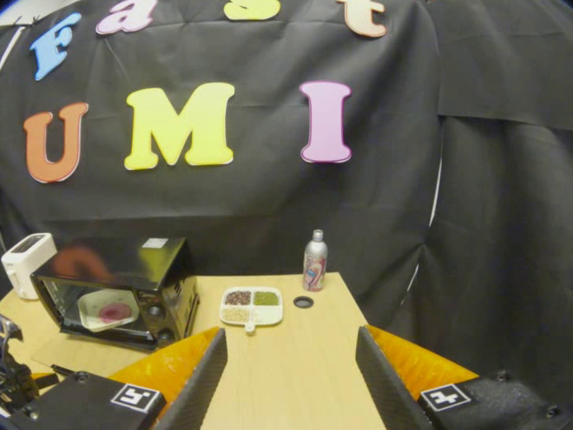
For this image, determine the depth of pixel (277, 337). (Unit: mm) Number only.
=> 530
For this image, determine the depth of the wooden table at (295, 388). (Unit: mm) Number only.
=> 387
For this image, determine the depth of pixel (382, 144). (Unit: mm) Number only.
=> 832
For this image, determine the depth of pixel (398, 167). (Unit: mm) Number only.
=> 861
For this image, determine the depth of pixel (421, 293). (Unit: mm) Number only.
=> 945
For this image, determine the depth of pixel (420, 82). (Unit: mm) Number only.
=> 774
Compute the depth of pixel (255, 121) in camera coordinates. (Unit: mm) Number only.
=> 765
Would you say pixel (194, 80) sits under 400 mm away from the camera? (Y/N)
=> N
